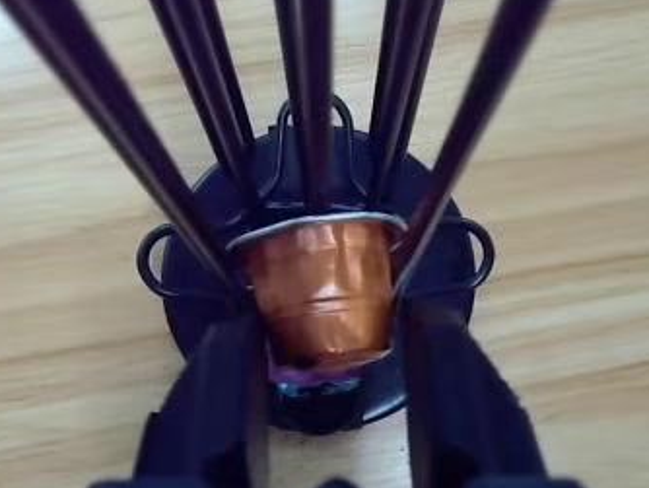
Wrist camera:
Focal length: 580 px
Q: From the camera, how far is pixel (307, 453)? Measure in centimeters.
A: 19.3 centimeters or so.
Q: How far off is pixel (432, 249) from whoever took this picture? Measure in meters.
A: Depth: 0.205 meters.
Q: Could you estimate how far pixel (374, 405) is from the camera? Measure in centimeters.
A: About 18.8 centimeters.
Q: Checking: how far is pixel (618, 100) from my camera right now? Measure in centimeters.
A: About 23.1 centimeters from the camera.
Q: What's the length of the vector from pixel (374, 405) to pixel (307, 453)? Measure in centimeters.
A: I get 3.0 centimeters.
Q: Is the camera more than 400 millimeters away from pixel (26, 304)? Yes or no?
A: no
